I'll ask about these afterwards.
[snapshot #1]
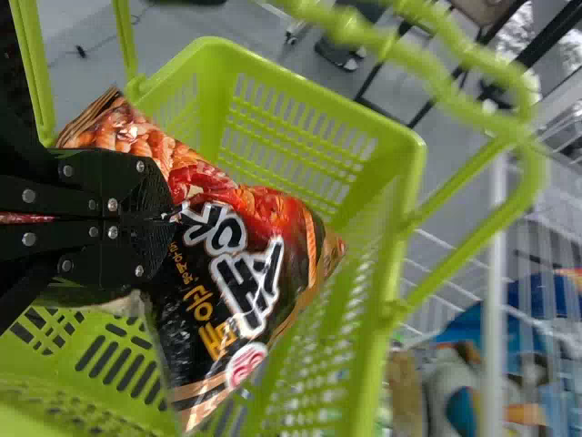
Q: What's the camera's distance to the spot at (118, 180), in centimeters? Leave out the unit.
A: 13.1
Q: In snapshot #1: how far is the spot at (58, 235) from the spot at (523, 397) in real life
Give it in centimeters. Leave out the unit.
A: 42.2
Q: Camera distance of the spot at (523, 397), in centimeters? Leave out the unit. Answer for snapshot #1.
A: 35.0
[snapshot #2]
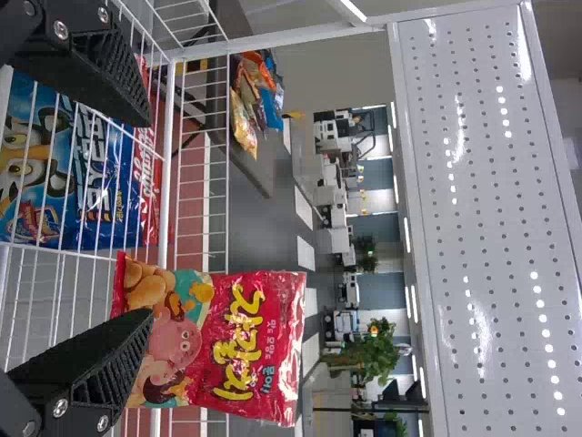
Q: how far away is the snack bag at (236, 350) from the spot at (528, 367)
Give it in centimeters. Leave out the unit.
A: 31.7
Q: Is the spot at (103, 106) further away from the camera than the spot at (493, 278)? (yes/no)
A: no
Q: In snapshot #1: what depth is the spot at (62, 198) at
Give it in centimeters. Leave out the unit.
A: 10.4
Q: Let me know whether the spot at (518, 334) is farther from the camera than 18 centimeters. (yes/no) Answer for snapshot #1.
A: yes
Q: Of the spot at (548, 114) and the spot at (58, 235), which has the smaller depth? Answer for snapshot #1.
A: spot at (58, 235)
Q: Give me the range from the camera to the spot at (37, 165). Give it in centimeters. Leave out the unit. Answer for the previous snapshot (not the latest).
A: 10.0
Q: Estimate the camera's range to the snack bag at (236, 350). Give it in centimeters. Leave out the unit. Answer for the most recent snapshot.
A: 39.3
